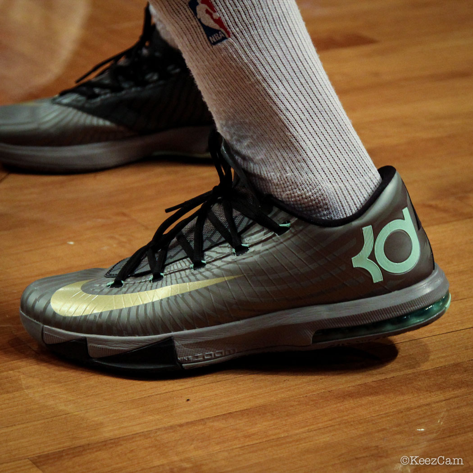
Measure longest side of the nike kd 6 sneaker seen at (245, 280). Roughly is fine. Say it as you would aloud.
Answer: Three hundred three millimetres.
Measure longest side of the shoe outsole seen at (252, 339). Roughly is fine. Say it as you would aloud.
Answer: Three hundred two millimetres.
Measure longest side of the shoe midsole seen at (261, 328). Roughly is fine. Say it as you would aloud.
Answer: Three hundred millimetres.
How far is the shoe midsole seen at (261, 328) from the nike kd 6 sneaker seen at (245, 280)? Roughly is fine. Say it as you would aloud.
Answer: Thirty-seven millimetres.
